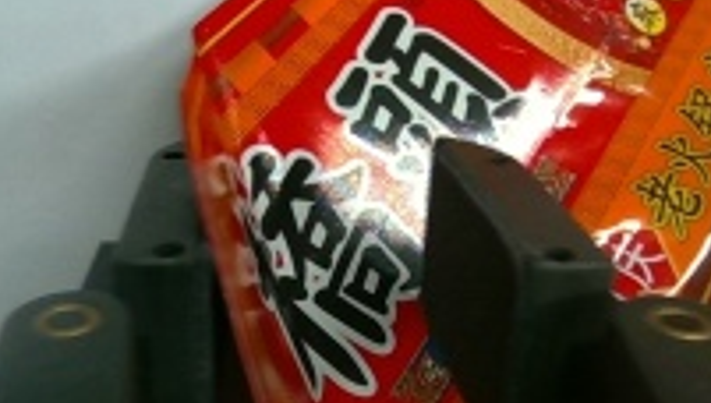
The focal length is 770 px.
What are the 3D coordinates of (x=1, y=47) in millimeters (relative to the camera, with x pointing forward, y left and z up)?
(104, 50, 22)

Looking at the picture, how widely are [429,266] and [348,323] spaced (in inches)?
0.57

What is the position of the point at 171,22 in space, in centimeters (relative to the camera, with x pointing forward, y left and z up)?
(11.6, 2.8, 2.7)

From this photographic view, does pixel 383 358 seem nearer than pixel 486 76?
Yes

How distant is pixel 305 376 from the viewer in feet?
0.331

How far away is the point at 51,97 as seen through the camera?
0.343 feet

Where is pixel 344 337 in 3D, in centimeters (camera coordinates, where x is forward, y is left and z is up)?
(10.5, 0.2, -1.9)

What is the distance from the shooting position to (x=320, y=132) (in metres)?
0.117

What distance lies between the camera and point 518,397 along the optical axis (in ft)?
0.263

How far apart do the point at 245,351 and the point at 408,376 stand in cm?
2.3

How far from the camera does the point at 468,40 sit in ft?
0.442

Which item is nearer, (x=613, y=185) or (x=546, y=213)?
(x=546, y=213)

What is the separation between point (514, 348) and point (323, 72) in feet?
0.193

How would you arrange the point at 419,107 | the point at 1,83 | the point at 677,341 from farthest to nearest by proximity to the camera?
the point at 419,107 → the point at 1,83 → the point at 677,341

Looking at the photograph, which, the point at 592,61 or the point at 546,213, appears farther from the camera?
the point at 592,61

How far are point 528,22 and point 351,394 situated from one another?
75 millimetres

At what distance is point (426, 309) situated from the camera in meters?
0.110

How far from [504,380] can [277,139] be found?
5.1cm

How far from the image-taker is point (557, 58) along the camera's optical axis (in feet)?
0.456

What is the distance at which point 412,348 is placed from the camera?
0.354 ft

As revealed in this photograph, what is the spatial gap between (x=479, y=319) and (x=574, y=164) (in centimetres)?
5.3

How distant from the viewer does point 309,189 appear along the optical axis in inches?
4.41

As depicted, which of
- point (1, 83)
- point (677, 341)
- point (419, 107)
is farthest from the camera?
point (419, 107)
